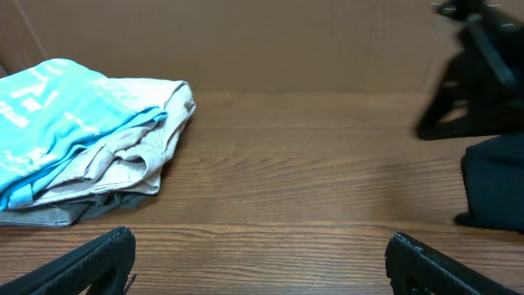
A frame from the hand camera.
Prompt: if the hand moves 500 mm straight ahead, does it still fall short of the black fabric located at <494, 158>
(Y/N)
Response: N

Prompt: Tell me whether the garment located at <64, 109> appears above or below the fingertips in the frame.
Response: above

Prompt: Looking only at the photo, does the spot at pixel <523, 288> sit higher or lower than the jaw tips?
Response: lower

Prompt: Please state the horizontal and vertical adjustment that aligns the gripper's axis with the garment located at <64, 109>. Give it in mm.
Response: 246 mm left, then 28 mm down

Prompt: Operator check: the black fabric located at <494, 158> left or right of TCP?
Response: right

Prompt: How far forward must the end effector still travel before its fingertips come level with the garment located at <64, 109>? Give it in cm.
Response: approximately 24.2 cm

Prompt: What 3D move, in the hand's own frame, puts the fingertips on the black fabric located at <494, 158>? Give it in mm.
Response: 340 mm right, then 112 mm down, then 272 mm forward

